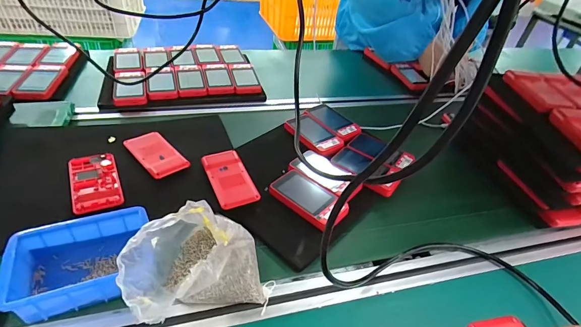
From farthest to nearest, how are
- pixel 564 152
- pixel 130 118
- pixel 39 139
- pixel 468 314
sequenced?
1. pixel 130 118
2. pixel 39 139
3. pixel 564 152
4. pixel 468 314

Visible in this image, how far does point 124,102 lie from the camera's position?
0.686 m

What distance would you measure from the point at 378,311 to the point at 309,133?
0.354 meters

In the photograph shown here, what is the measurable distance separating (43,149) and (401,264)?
59.9 cm

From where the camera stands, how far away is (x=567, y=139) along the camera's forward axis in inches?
20.30

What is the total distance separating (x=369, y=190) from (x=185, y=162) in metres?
0.310

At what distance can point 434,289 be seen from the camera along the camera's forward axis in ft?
1.497

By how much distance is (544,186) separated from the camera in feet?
1.843

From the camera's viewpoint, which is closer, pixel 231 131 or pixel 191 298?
pixel 191 298

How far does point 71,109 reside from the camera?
652 millimetres

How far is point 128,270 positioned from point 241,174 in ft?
0.795

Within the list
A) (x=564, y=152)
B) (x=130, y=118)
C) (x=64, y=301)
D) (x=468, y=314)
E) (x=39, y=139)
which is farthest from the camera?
(x=130, y=118)

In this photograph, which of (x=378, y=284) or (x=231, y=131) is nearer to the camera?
(x=378, y=284)

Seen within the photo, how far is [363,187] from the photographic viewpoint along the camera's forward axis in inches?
22.11

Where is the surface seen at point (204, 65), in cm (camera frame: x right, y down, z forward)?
(-21.5, -24.5, 82.9)

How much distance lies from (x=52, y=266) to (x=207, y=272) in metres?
0.212

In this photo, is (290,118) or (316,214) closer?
(316,214)

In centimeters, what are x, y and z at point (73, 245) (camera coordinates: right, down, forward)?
(-28.6, 10.8, 43.6)

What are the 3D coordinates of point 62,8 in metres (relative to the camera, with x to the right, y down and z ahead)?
(-0.999, -0.678, 1.456)

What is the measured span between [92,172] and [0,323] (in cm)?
21.5

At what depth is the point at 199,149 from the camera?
590 mm

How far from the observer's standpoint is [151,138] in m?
0.591

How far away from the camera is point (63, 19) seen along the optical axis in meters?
1.480
